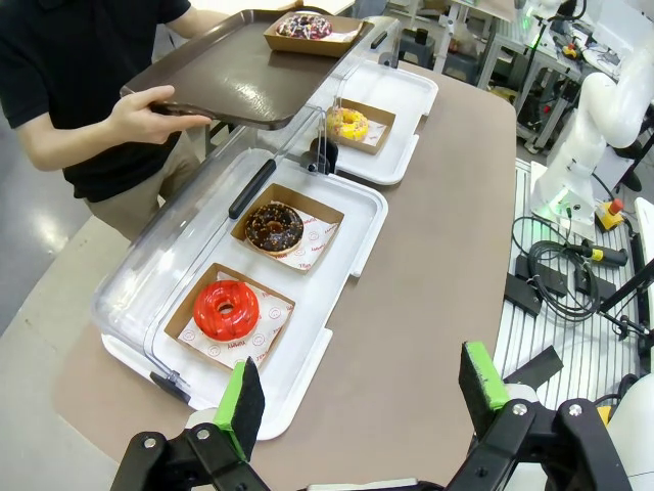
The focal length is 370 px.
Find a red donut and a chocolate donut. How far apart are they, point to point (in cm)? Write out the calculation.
Red donut: pixel (226, 311), depth ≈ 49.8 cm
Chocolate donut: pixel (273, 227), depth ≈ 58.6 cm
Offset in the image plane ≈ 13.3 cm
Depth offset = 58.6 - 49.8 = 8.8 cm
Distance = sqrt(offset in the image plane^2 + depth offset^2) = sqrt(13.3^2 + 8.8^2) = 15.9 cm
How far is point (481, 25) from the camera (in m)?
3.415
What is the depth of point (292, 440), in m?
0.438
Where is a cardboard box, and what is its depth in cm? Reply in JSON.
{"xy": [343, 25], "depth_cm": 56.8}
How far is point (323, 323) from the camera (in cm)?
51.2
